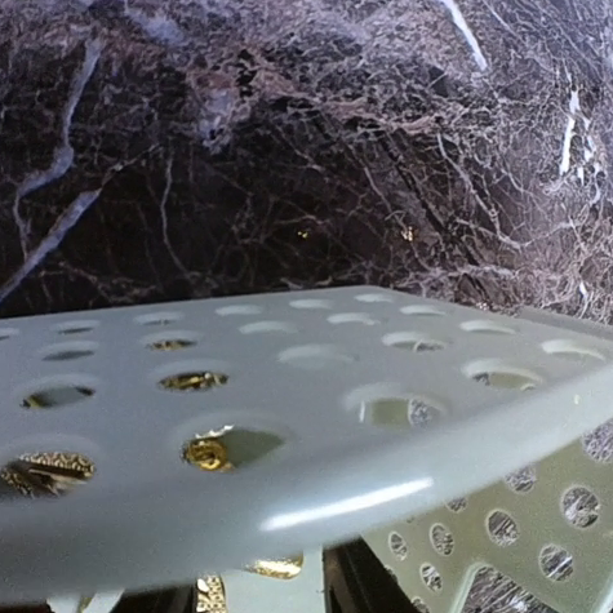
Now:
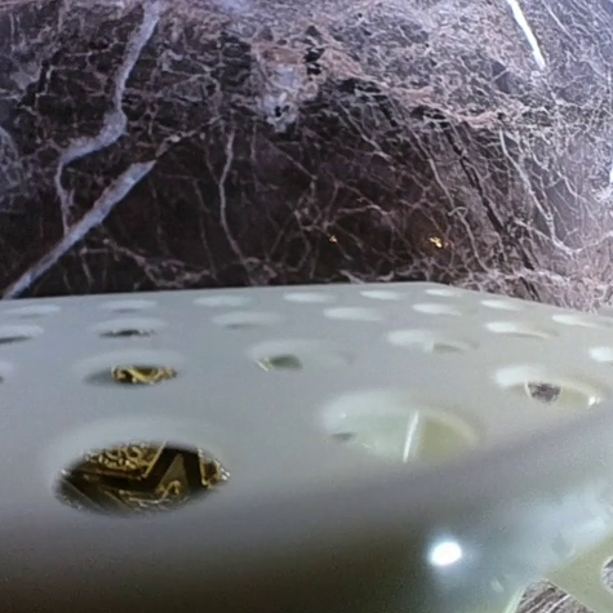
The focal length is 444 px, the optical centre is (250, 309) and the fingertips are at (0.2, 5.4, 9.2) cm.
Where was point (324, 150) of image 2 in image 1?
[258, 167]
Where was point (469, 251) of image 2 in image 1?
[408, 252]
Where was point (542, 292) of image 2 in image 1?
[489, 286]
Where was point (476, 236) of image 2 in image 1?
[416, 238]
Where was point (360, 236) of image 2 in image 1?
[297, 246]
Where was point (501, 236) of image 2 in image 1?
[442, 236]
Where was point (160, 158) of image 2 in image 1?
[106, 185]
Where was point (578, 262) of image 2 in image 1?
[527, 255]
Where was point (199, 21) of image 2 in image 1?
[136, 54]
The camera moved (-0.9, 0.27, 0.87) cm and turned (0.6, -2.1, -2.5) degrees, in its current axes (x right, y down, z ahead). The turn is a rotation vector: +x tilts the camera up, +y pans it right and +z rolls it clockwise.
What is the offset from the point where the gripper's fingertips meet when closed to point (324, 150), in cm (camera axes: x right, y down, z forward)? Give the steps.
Match in image 1: (258, 167)
Lens distortion: small
Corrected for the turn = (258, 167) rotated by (-0.6, 2.1, 2.5) degrees = (280, 173)
Shift in x = 280 - 324 = -44 px
Pixels from centre = 280 - 250 = 30 px
Depth = (focal length * move right - pixels from centre * move ahead) / shift = (444 * (-0.9) - 30 * 0.87) / (-44) = (-399.6 - 26.1) / (-44) = -425.7 / (-44) = 9.7 cm
Right of the camera: about 1.7 cm
Down from the camera: about -3.7 cm
Offset = (right, down, depth) - fingertips = (1.7, -3.7, 9.7) - (0.2, 5.4, 9.2) = (1.5, -9.1, 0.5) cm
If I closed now, would that point be between the fingertips? no
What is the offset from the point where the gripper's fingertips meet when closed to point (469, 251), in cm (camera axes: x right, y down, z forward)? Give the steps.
Match in image 1: (408, 252)
Lens distortion: too large to triangulate
Depth: about 10.7 cm
Right of the camera: about 5.8 cm
Down from the camera: about -1.6 cm
Offset = (right, down, depth) - fingertips = (5.8, -1.6, 10.7) - (0.2, 5.4, 9.2) = (5.6, -7.0, 1.5) cm
If I closed now, would that point be between the fingertips? no
